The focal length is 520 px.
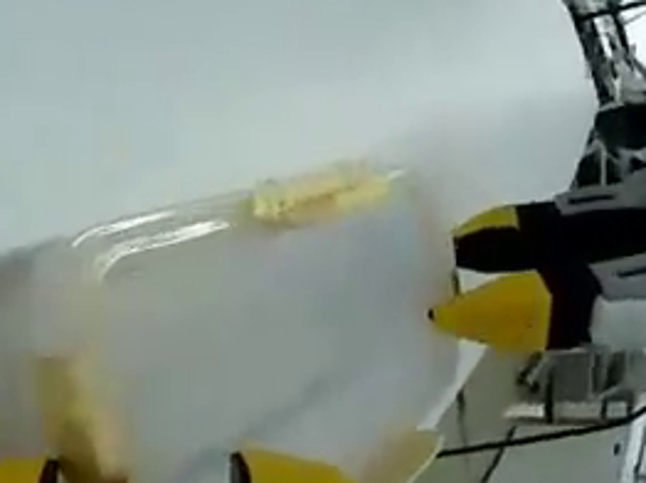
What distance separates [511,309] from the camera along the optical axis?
19.3cm

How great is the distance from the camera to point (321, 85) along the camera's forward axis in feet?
0.983

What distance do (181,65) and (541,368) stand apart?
3410mm

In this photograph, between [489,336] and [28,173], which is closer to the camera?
[28,173]

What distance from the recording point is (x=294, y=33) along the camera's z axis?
0.287 m

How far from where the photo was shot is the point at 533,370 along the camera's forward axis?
3058mm

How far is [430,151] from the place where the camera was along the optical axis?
400 millimetres

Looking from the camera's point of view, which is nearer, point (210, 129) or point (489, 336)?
point (489, 336)

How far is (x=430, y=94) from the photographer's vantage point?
41.6 centimetres

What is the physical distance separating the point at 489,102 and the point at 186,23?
1.313 ft

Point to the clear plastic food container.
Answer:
[245, 333]

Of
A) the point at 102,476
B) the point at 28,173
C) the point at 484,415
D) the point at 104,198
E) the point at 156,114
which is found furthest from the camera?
the point at 484,415

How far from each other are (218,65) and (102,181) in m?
0.089

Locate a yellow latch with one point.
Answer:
(321, 198)

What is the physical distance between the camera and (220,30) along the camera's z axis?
242 mm

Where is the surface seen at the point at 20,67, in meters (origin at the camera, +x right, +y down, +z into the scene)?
(-0.108, -0.065, 0.161)

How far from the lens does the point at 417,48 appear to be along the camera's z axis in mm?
414

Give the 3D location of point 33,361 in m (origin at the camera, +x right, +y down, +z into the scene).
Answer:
(-0.097, 0.043, 0.157)
